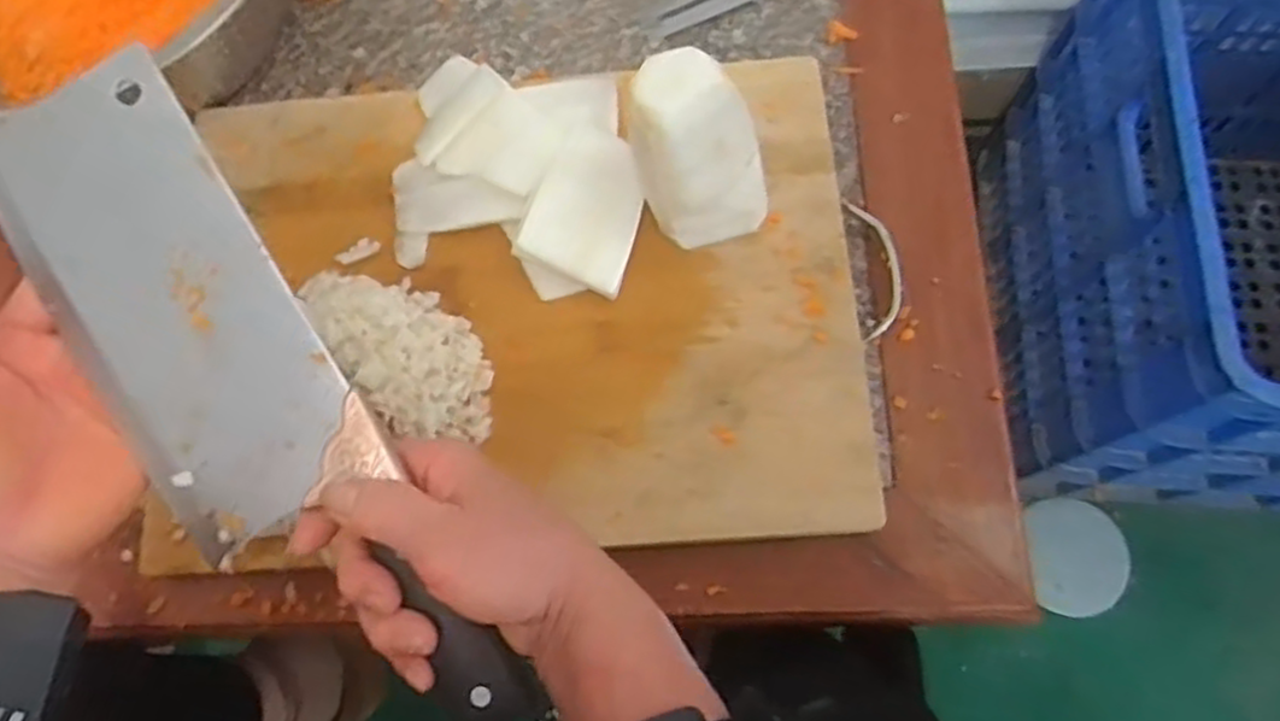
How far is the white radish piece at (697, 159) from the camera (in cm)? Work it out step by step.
Endpoints: (668, 50), (725, 241)
Real size: about 9.8 cm
Size in pixels = sqrt((725 - 668)^2 + (241 - 50)^2) = 199 px
Focal length: about 860 px
Depth = focal length * real size / size in pixels = 860 * 9.8 / 199 = 42.4 cm
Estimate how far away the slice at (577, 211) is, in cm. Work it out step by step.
Endpoints: (618, 137), (559, 274)
Real size: about 7.9 cm
Size in pixels = sqrt((618 - 559)^2 + (274 - 137)^2) = 149 px
Depth = focal length * real size / size in pixels = 860 * 7.9 / 149 = 45.6 cm
